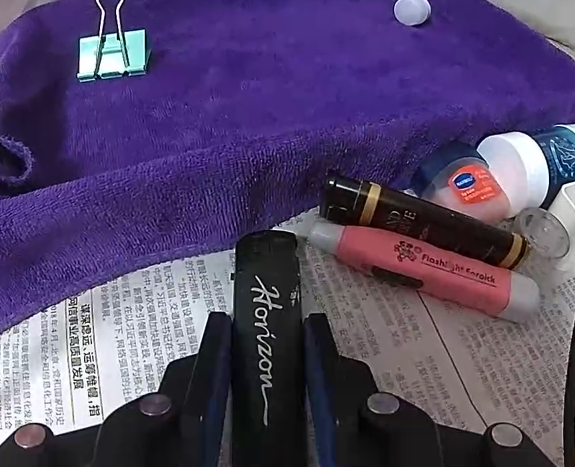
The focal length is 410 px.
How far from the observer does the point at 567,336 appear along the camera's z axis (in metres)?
0.128

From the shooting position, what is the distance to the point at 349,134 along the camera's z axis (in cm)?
13.4

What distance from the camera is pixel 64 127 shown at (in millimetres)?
177

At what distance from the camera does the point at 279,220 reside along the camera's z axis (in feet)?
0.487

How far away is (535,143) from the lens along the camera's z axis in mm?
145

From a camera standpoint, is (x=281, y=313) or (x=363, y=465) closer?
(x=363, y=465)

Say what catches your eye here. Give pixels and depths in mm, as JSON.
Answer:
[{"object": "black Horizon case", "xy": [267, 347], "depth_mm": 113}]

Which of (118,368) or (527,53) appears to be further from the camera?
(527,53)

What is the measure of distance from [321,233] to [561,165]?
108 millimetres

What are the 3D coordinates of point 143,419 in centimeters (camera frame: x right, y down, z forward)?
(-2.7, 3.6, 6.9)

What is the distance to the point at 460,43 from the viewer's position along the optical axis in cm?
26.0

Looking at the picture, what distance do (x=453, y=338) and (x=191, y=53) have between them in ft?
0.679

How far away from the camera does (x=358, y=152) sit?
13.9cm

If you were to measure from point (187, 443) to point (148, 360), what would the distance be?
57mm

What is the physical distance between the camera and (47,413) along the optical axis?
10.3 centimetres

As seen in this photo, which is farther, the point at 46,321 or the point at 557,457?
the point at 46,321

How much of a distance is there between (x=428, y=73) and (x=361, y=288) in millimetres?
156

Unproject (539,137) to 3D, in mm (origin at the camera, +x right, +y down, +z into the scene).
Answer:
(108, -40, 147)
